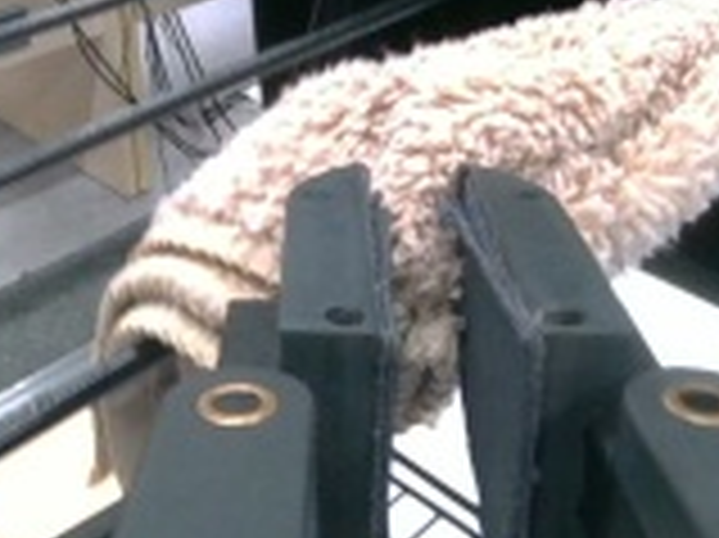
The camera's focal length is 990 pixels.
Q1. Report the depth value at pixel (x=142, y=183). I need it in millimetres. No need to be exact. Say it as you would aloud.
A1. one thousand seven hundred sixty-two millimetres

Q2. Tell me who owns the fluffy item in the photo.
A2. Can't tell from the photo.

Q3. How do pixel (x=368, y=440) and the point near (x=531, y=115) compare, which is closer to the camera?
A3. pixel (x=368, y=440)

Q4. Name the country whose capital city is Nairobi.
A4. Nairobi is the capital of Kenya.

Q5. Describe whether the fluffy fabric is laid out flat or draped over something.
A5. The fluffy fabric is draped over a dark bar.

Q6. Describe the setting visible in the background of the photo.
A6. It looks like an indoor space with a grey floor, some light wooden furniture and dangling dark cables.

